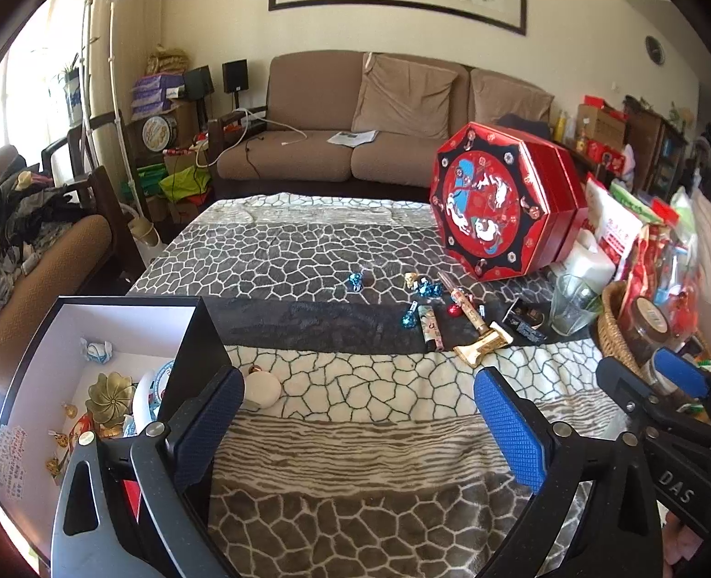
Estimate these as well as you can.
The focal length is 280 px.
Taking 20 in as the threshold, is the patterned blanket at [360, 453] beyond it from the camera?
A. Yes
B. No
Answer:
B
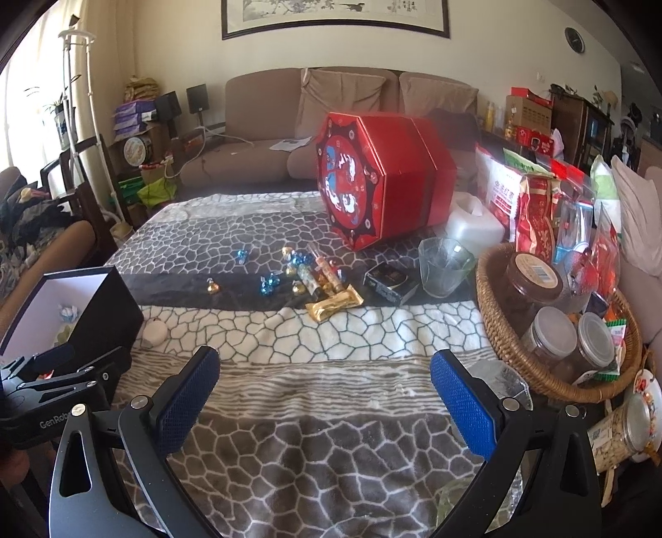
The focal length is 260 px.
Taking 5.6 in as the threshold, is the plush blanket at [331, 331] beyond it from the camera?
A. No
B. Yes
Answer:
B
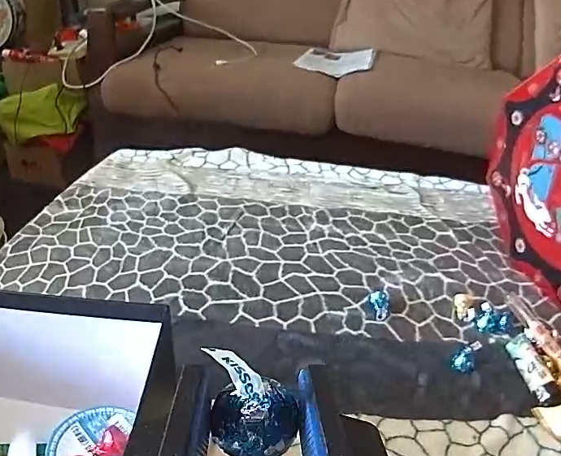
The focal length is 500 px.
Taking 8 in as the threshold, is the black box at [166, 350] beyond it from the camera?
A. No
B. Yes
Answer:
B
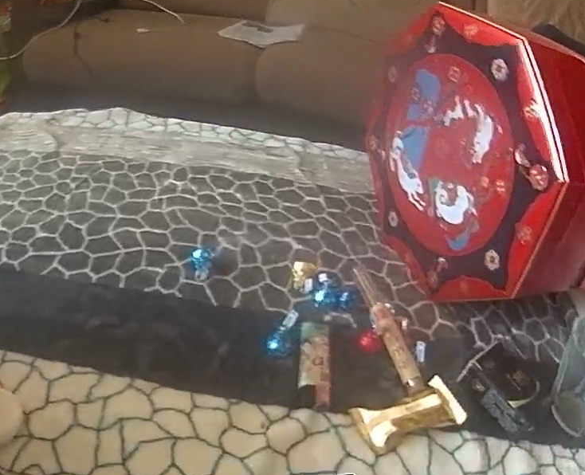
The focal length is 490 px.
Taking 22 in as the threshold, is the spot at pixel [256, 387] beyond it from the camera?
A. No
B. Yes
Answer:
A
